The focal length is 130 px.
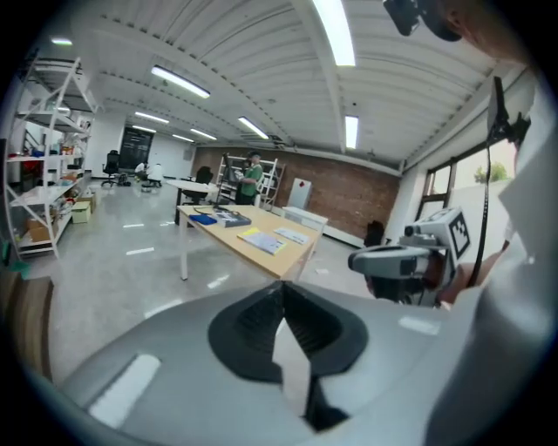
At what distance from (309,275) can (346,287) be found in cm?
60.6

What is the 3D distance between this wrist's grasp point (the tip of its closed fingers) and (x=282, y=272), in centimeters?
46.5

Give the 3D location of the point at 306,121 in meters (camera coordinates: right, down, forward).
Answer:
(0.647, -2.372, 2.774)

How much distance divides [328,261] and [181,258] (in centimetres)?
232.0

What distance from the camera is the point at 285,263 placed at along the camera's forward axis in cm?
61.5

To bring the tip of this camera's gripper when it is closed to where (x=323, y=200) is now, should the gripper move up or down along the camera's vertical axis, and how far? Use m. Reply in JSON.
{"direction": "up", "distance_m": 0.616}

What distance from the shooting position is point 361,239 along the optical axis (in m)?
3.62

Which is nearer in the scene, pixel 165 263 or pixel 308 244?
pixel 308 244

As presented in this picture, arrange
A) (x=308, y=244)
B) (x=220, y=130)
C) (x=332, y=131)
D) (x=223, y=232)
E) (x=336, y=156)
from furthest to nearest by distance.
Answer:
(x=220, y=130) > (x=336, y=156) > (x=332, y=131) > (x=308, y=244) > (x=223, y=232)

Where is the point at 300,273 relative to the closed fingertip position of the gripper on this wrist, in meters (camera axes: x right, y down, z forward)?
(0.224, 0.575, 1.320)

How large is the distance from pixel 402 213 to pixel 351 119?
8.077 feet

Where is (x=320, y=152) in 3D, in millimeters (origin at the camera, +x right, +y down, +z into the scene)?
(1215, -1970, 3641)

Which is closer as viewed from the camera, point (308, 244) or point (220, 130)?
point (308, 244)

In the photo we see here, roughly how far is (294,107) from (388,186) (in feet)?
11.04

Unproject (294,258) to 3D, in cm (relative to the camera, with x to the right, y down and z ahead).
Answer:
(7.7, 21.6, 68.8)

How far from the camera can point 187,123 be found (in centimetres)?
394.7

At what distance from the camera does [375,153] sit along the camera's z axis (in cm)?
302.2

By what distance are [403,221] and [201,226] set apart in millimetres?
3658

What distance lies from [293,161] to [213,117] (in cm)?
311.7

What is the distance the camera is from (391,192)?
3178 mm

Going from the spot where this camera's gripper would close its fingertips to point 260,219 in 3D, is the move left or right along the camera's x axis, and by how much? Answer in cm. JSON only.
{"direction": "left", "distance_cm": 19.5}

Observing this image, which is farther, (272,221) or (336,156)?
(336,156)

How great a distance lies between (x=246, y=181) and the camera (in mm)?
2249

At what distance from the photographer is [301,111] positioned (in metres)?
2.39

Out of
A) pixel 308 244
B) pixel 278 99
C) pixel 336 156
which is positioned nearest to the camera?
pixel 308 244

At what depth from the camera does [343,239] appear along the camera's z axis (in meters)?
3.83

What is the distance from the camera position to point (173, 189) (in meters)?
4.13
